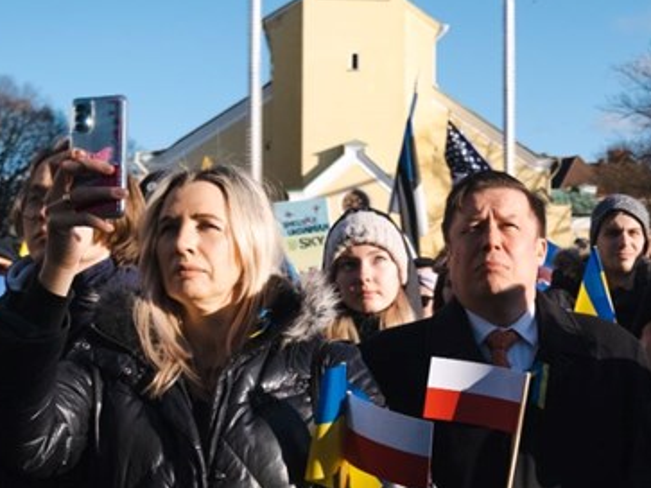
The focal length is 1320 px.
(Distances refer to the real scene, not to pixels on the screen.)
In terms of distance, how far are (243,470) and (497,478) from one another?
3.50 feet

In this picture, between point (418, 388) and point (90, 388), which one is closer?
point (90, 388)

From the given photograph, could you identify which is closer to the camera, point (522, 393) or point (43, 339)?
point (43, 339)

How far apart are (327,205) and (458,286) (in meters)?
7.75

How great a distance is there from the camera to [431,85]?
62.4 metres

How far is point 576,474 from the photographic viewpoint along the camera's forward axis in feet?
13.1

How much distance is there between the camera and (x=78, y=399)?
3.23 m

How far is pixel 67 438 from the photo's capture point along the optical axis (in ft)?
10.5

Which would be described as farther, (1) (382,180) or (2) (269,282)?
(1) (382,180)

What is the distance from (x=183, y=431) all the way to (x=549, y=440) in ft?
4.39

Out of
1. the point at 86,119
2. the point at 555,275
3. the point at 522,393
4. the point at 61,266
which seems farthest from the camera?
the point at 555,275

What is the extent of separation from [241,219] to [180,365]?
16.1 inches

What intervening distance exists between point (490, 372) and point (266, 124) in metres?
60.7

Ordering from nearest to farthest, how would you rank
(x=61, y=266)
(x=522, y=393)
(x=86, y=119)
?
1. (x=61, y=266)
2. (x=522, y=393)
3. (x=86, y=119)

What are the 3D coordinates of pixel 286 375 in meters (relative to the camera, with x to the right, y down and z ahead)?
(-0.09, 0.32, 3.28)

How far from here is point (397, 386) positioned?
13.8 feet

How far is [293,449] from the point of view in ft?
10.5

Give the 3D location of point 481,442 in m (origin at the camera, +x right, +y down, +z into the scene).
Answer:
(0.47, 0.60, 3.95)

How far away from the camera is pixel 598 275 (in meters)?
6.50

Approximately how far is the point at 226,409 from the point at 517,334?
131cm

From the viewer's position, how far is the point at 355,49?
2415 inches

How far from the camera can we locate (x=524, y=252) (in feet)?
13.9

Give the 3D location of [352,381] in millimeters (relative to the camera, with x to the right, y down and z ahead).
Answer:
(71, 350, 3395)
